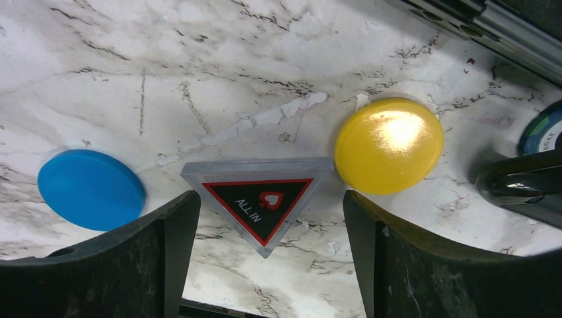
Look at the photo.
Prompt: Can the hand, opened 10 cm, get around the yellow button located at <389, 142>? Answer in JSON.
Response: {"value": true}

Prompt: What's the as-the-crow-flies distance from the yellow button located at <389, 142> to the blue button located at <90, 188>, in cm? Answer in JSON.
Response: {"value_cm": 14.8}

